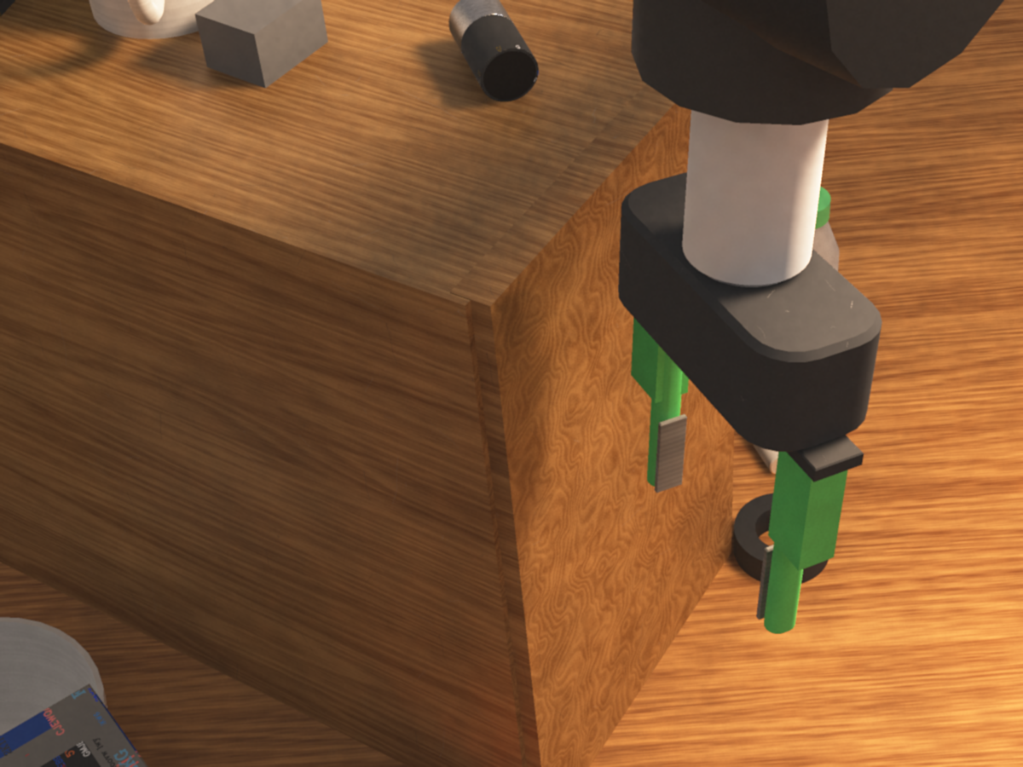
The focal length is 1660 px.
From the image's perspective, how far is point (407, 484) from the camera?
71.4cm

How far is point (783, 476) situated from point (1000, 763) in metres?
0.376

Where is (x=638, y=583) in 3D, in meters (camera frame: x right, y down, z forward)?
(0.066, 0.103, 0.857)

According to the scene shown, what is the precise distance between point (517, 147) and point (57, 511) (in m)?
0.392

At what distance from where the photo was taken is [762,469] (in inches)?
40.58

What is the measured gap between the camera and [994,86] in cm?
131.2

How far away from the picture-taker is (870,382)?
1.799 ft

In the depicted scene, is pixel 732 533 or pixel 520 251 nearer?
pixel 520 251

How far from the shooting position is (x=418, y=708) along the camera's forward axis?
2.764 ft

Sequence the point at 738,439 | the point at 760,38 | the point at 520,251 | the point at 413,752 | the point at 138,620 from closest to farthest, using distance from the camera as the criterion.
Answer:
the point at 760,38 → the point at 520,251 → the point at 413,752 → the point at 138,620 → the point at 738,439

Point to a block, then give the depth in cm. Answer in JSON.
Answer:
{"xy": [260, 37], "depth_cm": 71.8}

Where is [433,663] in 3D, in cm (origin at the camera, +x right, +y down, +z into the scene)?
(-3.8, 13.6, 80.3)

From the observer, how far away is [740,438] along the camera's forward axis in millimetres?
1052

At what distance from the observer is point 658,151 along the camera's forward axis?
2.300ft

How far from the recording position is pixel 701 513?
91.0cm

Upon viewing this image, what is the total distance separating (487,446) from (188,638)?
34.4 centimetres

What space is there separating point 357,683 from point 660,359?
311 millimetres

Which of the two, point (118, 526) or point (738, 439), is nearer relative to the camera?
point (118, 526)
